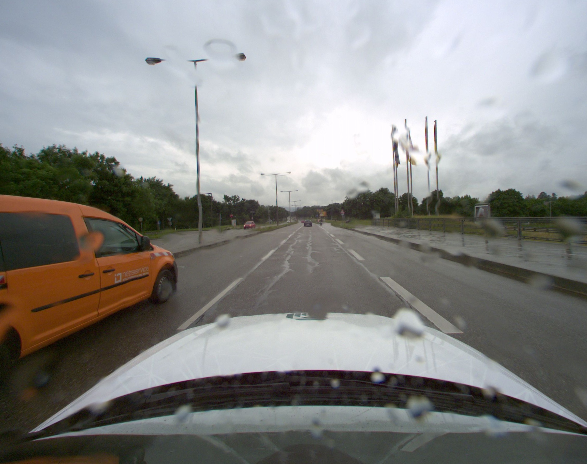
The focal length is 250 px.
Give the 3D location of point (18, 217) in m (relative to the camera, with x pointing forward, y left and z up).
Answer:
(2.57, 2.68, 0.14)

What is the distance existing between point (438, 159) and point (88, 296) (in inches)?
2200

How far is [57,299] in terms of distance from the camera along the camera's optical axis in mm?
2816

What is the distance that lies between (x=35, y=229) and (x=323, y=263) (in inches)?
277

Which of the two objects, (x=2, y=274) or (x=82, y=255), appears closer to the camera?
(x=2, y=274)

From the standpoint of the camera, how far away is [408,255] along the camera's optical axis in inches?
379

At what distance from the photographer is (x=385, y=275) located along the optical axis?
6.68 m

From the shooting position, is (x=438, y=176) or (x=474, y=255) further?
(x=438, y=176)

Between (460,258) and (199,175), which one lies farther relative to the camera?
(199,175)

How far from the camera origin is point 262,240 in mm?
17285

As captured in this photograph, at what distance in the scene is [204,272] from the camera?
7379 millimetres

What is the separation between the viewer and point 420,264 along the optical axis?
792 cm

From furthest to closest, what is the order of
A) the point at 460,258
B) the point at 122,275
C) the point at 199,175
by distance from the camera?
the point at 199,175 → the point at 460,258 → the point at 122,275

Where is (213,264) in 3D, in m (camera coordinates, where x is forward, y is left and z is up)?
(8.59, 2.66, -1.06)

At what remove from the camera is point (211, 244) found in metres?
13.9

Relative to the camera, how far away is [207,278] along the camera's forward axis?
6.71m

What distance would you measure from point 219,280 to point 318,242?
9788 mm

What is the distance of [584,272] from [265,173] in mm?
44644

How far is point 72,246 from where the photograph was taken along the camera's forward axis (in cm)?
308

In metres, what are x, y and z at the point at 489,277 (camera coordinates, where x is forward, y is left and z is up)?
(6.02, -4.82, -1.09)

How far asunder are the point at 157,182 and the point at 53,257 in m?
72.1

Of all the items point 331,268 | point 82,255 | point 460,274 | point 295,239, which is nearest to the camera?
point 82,255

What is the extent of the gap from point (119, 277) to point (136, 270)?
0.74 feet
